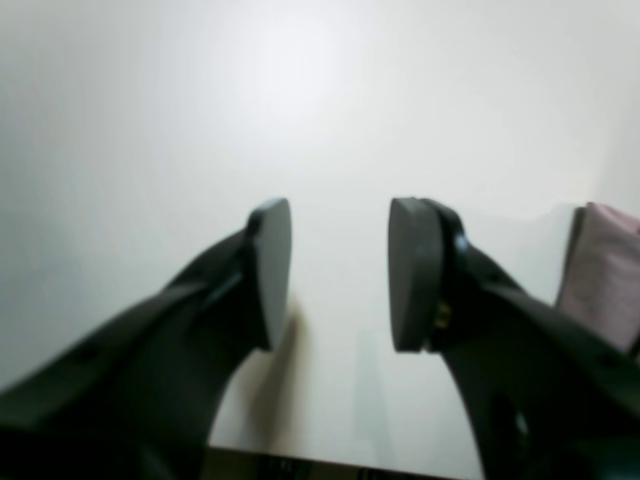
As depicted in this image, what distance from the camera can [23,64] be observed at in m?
0.154

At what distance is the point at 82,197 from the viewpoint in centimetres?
16.0

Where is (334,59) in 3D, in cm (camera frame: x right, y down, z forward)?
(0.8, -9.3, 18.7)

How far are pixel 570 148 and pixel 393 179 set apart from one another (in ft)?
0.437

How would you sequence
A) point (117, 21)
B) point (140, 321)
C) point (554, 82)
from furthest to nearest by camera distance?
point (554, 82)
point (117, 21)
point (140, 321)

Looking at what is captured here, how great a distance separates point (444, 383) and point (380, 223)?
0.334 feet

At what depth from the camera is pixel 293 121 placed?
0.596ft

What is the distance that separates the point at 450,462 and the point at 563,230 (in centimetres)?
16.3

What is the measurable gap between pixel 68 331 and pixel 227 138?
108 millimetres

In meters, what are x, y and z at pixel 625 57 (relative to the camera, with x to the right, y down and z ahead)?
(0.217, -0.130, 0.241)

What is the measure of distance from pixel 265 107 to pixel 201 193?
5.2 centimetres

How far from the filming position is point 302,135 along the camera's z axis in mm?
183

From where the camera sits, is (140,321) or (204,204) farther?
(204,204)

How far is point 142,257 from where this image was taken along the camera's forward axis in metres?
0.166

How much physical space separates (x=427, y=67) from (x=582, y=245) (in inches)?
5.97

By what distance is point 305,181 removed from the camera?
0.184m

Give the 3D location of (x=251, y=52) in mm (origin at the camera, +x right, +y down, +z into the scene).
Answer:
(-33, -90, 176)

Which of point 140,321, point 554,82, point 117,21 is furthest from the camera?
point 554,82

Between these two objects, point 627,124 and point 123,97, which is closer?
point 123,97

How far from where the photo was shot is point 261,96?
178 mm

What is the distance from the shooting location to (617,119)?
24.0 centimetres

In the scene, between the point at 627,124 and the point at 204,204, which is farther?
the point at 627,124

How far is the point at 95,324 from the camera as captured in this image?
16.2 centimetres
